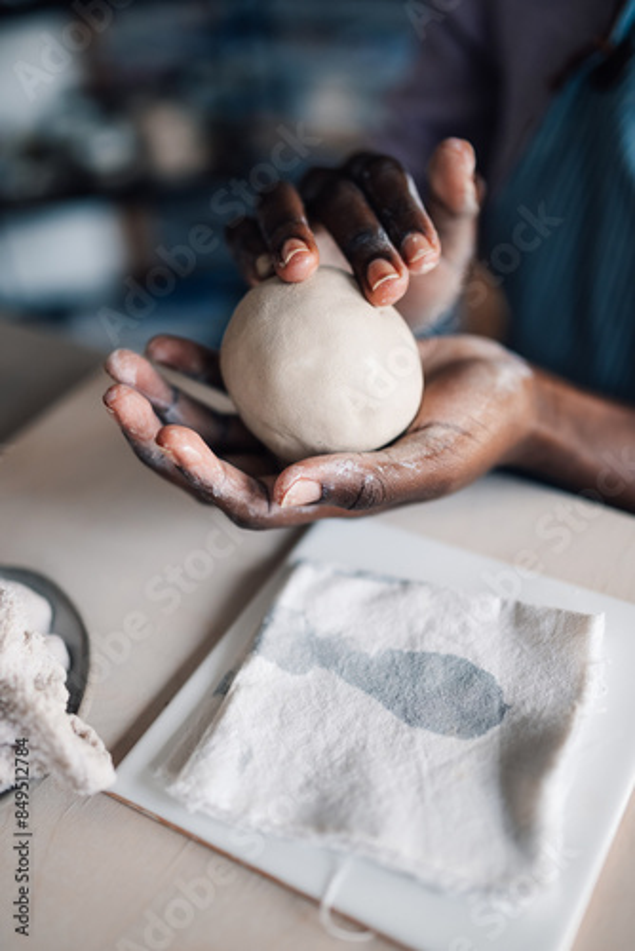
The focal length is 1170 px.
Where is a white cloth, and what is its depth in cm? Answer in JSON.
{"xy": [402, 727], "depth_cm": 43.4}
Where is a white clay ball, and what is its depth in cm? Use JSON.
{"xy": [320, 368], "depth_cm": 48.2}
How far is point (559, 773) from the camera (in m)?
0.412
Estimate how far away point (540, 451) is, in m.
0.581
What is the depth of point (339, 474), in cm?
45.6
